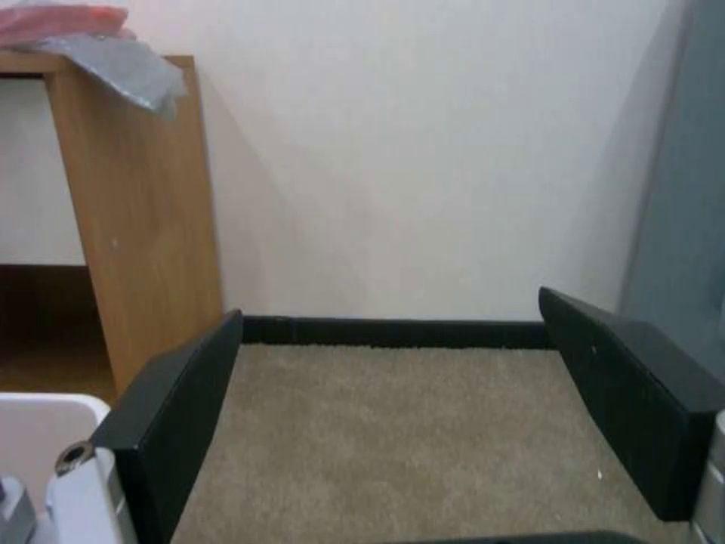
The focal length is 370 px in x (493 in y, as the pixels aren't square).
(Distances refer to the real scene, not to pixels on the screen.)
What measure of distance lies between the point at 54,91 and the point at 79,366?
39.9cm

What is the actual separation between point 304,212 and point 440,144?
10.91 inches

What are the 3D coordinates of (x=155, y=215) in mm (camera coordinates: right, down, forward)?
(-298, -64, 521)

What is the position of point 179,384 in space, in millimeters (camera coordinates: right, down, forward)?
(-44, 20, 88)

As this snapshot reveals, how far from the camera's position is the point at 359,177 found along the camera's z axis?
0.700m

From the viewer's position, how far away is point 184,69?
603 mm

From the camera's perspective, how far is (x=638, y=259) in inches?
27.82

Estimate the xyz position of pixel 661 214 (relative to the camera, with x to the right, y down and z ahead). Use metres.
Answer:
(0.532, -0.081, 0.646)

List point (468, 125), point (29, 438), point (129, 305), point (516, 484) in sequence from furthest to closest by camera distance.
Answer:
1. point (468, 125)
2. point (516, 484)
3. point (129, 305)
4. point (29, 438)

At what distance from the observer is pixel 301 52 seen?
0.635m

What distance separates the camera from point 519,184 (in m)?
0.701

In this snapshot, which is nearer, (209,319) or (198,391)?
(198,391)

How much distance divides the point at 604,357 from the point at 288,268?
27.71 inches

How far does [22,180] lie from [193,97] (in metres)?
0.308

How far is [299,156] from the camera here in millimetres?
689

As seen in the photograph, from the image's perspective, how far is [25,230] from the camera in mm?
394

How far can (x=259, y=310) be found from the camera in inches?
31.20

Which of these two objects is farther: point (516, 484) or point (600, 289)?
point (600, 289)

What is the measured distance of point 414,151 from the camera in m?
0.684

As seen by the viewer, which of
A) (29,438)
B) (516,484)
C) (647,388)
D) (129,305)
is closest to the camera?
(647,388)

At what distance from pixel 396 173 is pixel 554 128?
0.295 meters

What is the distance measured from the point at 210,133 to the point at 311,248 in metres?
0.248
